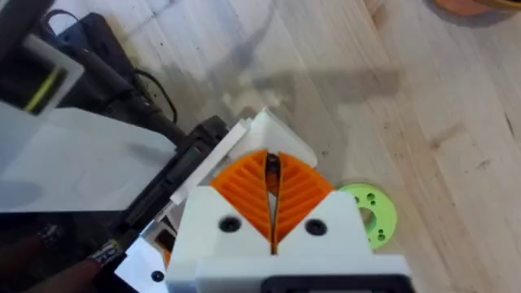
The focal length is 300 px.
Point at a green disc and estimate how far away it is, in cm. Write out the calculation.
Location: (373, 200)
Endpoints: (359, 183), (389, 239)
Span in pixels = sqrt((389 - 359)**2 + (239 - 183)**2) = 64 px
Real span ~ 8.3 cm
Distance = focal length * real span / span in pixels = 300 * 8.3 / 64 = 38.9 cm
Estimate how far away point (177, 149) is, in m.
0.20
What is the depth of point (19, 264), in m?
1.20
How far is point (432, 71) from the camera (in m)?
0.35
